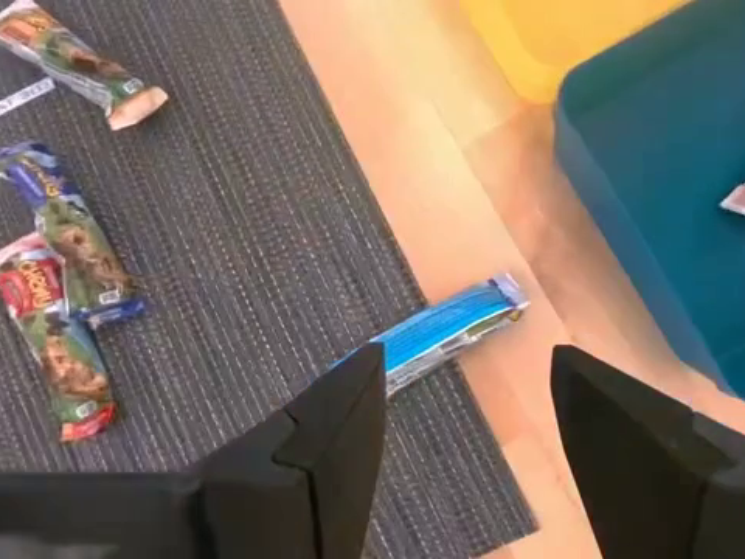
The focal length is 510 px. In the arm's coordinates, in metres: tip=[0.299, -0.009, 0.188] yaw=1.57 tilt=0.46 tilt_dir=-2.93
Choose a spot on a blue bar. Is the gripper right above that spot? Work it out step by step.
Blue bar: at (435, 336)
Going straight down, the gripper lands at: (473, 341)
Offset right in the picture ≈ -0.020 m
Offset up in the picture ≈ 0.003 m
Picture right, in the arm's axes = (cos(yaw), sin(yaw)) = (cos(1.57), sin(1.57)) = (0.001, 1.000)
Picture up, in the arm's axes = (-sin(yaw), cos(yaw)) = (-1.000, 0.001)
Move = offset right × picture right + offset up × picture up = -0.020 × (0.001, 1.000) + 0.003 × (-1.000, 0.001) = (-0.003, -0.020) m
New position = tip + move = (0.299, -0.009) + (-0.003, -0.020) = (0.296, -0.029) m
Distance to move = √((-0.003)² + (-0.020)²) = 0.02022 m
Lined up (within 0.02 m)? 0.02022 ≥ 0.02, so no
